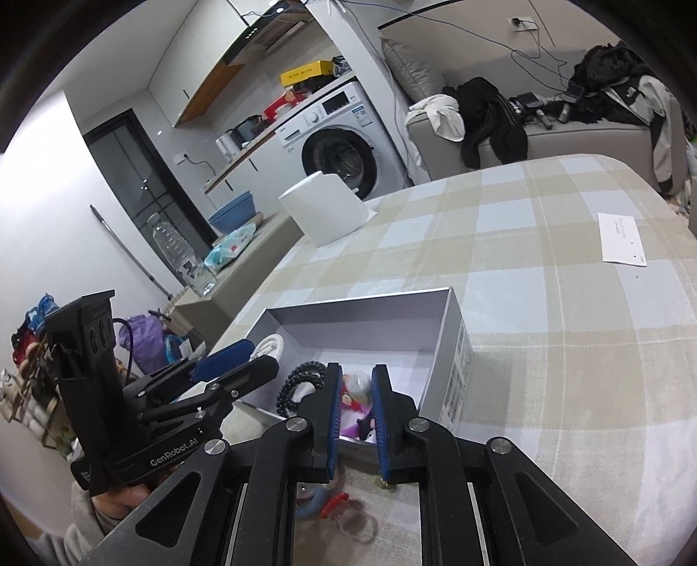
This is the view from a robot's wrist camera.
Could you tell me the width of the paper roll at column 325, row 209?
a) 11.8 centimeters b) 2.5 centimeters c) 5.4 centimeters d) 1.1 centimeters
a
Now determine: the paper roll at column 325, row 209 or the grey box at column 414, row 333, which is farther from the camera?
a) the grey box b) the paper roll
b
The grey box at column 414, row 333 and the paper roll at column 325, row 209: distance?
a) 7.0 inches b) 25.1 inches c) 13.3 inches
c
